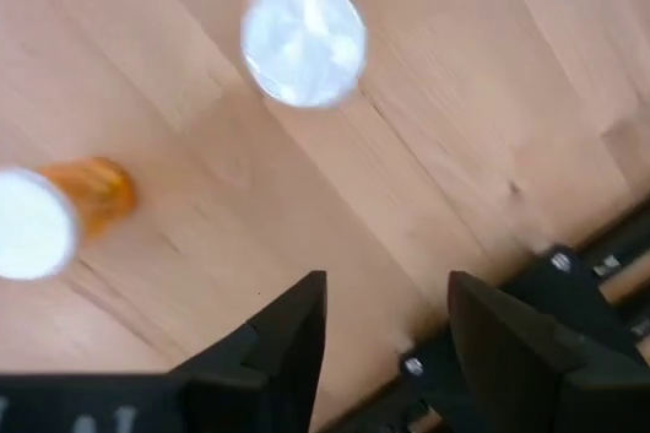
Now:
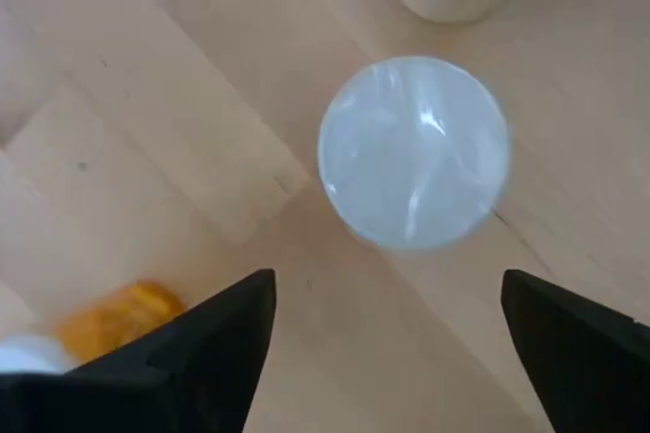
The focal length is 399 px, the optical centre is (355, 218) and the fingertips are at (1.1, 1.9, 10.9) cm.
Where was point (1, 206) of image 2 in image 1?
out of view
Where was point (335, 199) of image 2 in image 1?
[256, 71]
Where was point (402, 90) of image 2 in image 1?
[297, 0]
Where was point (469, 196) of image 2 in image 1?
[339, 72]
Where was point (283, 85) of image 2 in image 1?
out of view
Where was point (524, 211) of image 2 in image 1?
[395, 109]
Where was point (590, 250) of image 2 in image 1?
[441, 141]
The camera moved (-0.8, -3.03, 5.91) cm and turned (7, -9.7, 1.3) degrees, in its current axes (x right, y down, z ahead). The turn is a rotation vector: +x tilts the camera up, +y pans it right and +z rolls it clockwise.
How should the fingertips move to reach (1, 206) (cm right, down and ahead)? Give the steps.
Same point in image 1: out of view, so can't triangulate
Estimated depth ≈ 17.4 cm
Right of the camera ≈ -15.6 cm
Down from the camera ≈ -0.5 cm
Offset = (right, down, depth) - fingertips = (-15.6, -0.5, 17.4) - (1.1, 1.9, 10.9) = (-16.7, -2.4, 6.5) cm
Between the fingers? no
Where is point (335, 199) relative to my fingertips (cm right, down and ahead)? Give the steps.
Same point in image 1: (256, 71)
Lens distortion: small
With the camera's turn undone = (256, 71) rotated by (-7, 9.7, -1.3) degrees = (325, 129)
Disparity in y = 129 - 199 = -70 px
Pixels from centre = 129 - 218 = -89 px
Depth = (focal length × move down - pixels from centre × move ahead) / disparity = (399 × (-3.03) - (-89) × 5.91) / (-70) = (-1208.97 - (-525.99)) / (-70) = -682.98 / (-70) = 9.8 cm
Right of the camera = (x - centre x) × depth / focal length = (335 - 355) × 9.8 / 399 = -0.5 cm
Down from the camera = (y - centre y) × depth / focal length = (199 - 218) × 9.8 / 399 = -0.5 cm
Offset = (right, down, depth) - fingertips = (-0.5, -0.5, 9.8) - (1.1, 1.9, 10.9) = (-1.6, -2.4, -1.1) cm
Between the fingers? no
